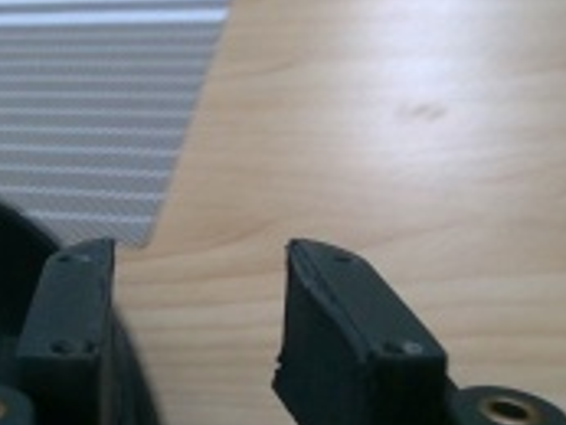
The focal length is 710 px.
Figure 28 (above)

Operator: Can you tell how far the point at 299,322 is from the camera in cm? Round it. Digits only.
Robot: 10
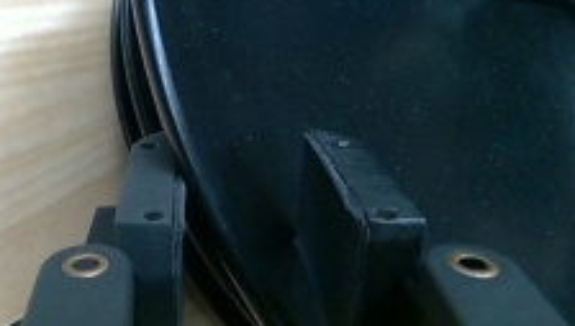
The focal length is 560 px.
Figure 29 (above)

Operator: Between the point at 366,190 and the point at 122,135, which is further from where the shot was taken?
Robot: point at 122,135
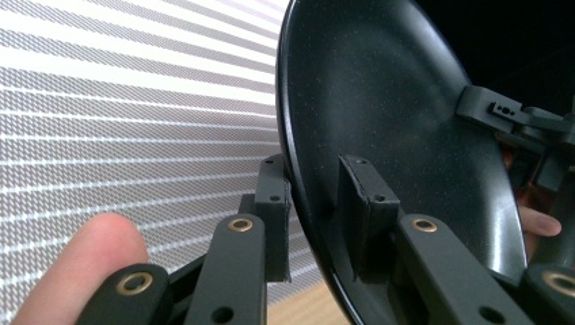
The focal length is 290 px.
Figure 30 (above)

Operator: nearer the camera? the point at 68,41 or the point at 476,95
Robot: point at 68,41
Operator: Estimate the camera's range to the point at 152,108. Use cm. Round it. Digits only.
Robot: 18
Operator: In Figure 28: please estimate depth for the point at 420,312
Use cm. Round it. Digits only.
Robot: 22
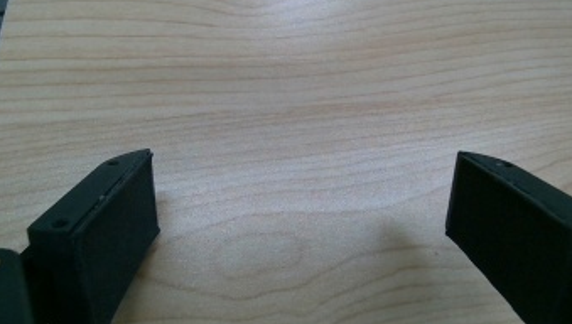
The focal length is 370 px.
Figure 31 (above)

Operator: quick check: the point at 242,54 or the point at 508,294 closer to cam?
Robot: point at 508,294
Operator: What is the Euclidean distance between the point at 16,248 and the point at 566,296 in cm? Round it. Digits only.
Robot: 12
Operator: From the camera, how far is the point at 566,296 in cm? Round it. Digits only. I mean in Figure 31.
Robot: 7
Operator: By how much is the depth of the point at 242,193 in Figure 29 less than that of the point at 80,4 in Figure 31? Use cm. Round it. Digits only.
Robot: 2
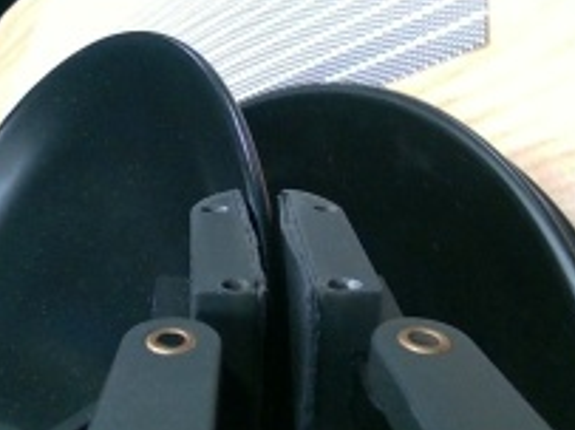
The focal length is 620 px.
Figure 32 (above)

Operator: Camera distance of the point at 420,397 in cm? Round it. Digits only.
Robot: 6
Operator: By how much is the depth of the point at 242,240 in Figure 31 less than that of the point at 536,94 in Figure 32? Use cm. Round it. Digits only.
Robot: 8
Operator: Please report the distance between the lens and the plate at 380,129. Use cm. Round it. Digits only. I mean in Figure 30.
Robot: 18
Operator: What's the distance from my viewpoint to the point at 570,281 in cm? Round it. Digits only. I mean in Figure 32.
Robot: 12
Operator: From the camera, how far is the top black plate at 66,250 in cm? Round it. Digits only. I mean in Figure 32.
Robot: 19
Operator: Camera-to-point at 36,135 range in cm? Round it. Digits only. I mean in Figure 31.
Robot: 11
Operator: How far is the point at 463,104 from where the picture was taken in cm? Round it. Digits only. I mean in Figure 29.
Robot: 21
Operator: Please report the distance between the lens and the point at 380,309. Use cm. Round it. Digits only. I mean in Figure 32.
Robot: 8
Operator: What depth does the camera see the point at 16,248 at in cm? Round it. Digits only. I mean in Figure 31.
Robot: 9
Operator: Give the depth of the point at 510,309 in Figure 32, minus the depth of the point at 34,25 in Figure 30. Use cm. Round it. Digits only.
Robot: -3
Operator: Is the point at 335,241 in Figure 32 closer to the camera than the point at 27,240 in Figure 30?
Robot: Yes.
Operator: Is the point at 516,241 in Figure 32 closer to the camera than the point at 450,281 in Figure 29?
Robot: No.
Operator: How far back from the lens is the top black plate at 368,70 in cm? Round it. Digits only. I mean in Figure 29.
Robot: 19
